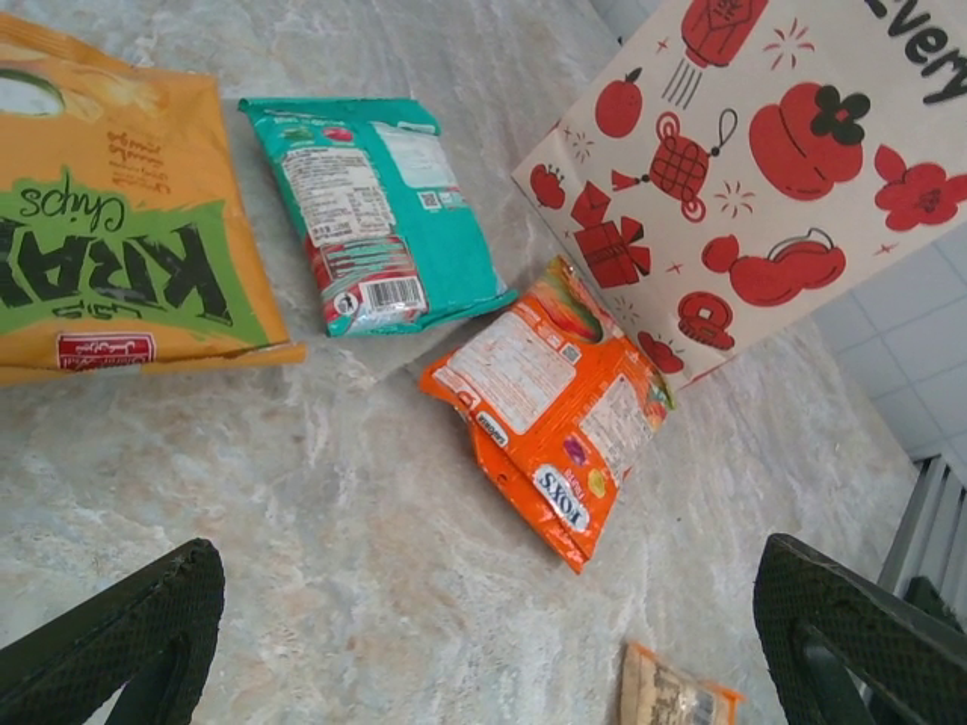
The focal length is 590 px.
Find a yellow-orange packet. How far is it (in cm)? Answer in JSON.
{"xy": [132, 265], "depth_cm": 24.8}
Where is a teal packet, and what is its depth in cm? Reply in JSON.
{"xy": [387, 227], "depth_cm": 32.3}
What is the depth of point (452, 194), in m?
0.36
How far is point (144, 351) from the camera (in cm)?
23.7
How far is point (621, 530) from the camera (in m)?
0.36
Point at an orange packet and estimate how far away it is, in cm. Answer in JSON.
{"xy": [562, 401], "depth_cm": 34.2}
